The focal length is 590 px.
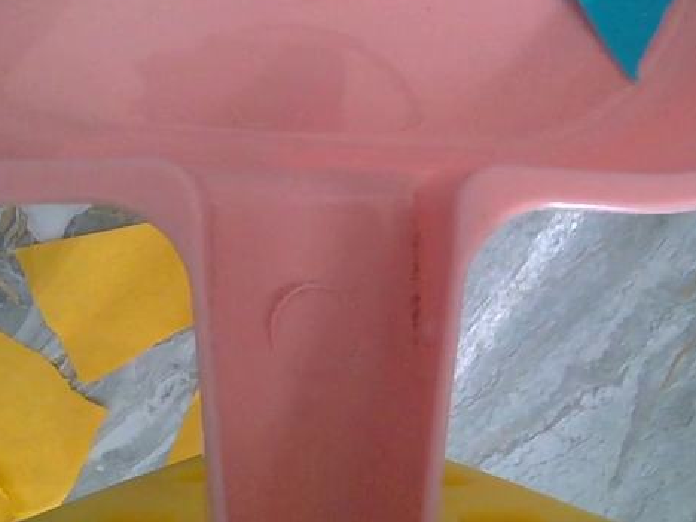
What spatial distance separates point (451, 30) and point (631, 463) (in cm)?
22.1

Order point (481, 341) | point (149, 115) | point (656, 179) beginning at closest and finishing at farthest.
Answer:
point (656, 179) → point (149, 115) → point (481, 341)

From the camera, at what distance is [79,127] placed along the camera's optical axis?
0.085 m

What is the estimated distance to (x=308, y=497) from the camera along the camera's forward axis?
6.1 centimetres

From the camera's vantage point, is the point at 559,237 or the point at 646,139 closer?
the point at 646,139

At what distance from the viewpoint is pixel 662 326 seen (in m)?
0.246

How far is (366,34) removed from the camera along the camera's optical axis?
0.092 m

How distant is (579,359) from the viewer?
238mm

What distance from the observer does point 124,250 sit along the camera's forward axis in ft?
0.638

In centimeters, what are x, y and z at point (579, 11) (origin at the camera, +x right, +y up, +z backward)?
(3.6, 4.0, -9.4)

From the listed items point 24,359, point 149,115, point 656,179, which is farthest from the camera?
point 24,359

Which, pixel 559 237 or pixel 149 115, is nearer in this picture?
pixel 149 115

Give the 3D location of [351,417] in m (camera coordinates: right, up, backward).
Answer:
(0.000, -0.016, -0.059)

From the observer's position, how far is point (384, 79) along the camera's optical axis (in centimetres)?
9.3

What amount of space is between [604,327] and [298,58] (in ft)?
0.635

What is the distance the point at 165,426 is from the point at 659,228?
20.6 cm

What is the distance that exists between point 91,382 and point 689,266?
23.7cm

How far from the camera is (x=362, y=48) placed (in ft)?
0.303

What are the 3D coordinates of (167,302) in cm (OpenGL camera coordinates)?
(-6.3, -1.4, -19.9)

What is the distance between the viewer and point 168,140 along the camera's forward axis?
0.086 metres

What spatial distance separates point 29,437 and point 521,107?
0.188 meters

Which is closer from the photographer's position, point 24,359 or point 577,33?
point 577,33

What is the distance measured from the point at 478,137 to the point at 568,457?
0.191m
